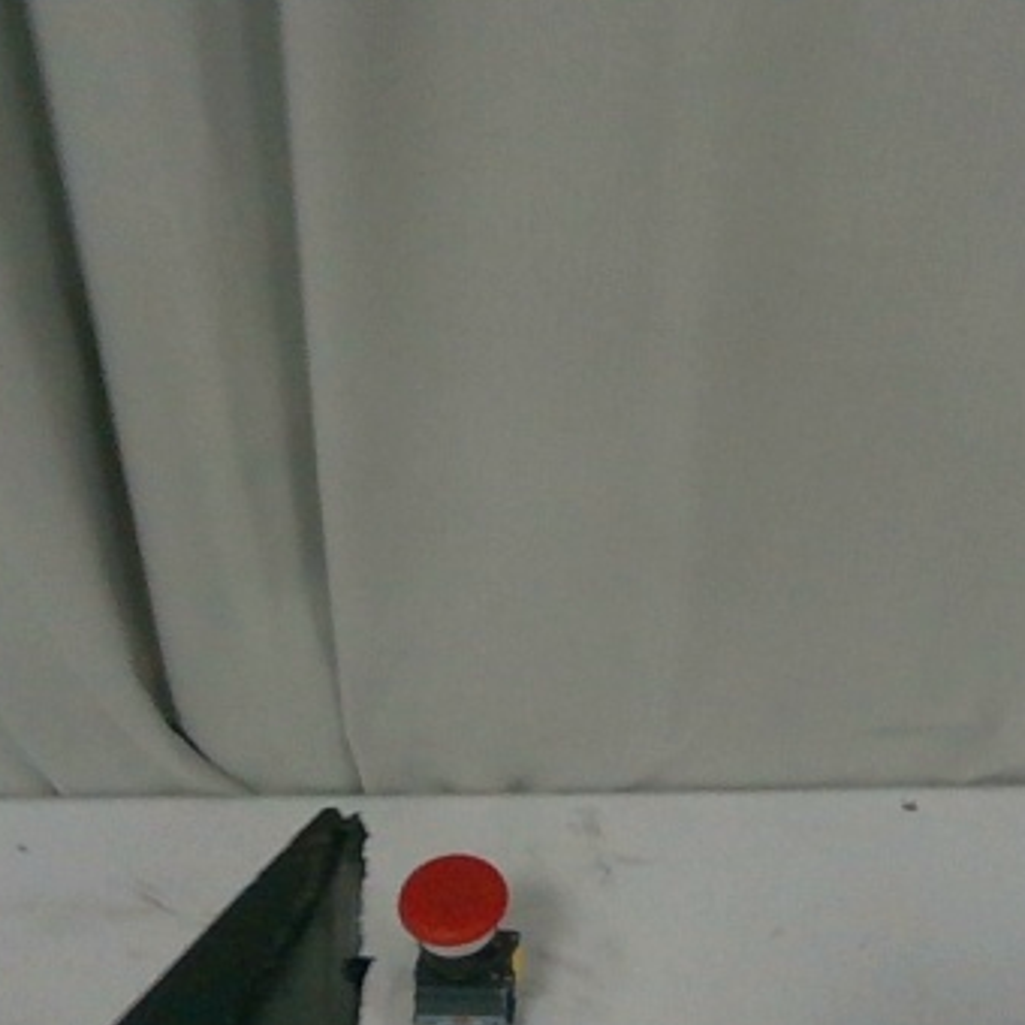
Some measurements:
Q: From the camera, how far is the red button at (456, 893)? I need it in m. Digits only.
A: 0.406
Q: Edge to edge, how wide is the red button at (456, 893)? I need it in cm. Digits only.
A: 3.4
